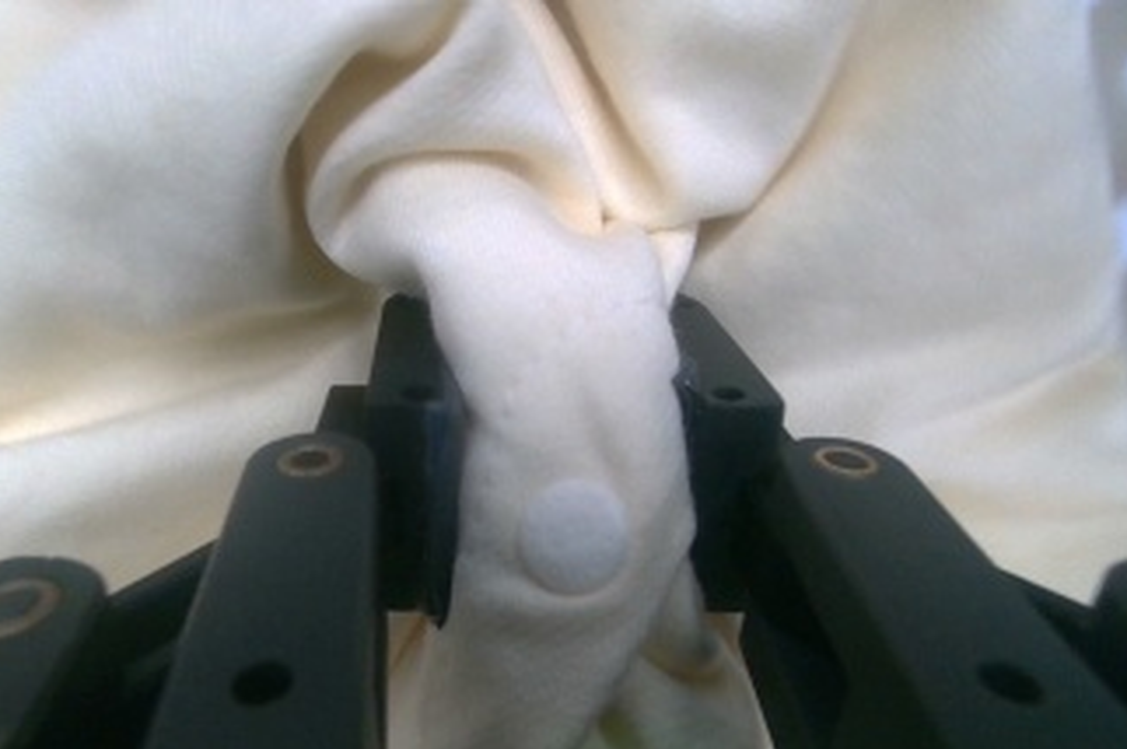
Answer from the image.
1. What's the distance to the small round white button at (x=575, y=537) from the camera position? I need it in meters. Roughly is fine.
0.08 m
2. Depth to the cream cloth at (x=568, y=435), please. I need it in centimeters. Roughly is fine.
8 cm
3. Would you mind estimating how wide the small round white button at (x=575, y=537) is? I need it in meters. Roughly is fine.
0.01 m
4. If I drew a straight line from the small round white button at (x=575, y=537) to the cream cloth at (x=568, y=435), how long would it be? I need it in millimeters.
11 mm
